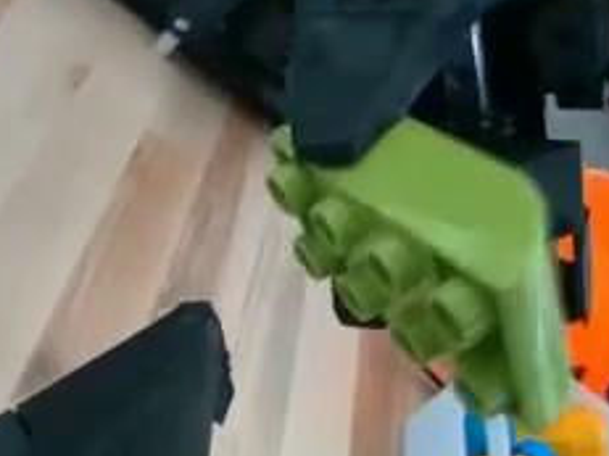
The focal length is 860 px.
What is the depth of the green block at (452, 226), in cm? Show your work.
True span ≈ 2.9 cm
Edges: (383, 317), (501, 165)
Apparent span = √((501 - 383)² + (317 - 165)²) = 192 px
Distance from the camera = focal length · true span / apparent span = 860 · 2.9 / 192 = 13.0 cm
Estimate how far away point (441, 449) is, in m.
0.461
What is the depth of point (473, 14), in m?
0.170
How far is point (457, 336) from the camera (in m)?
0.121
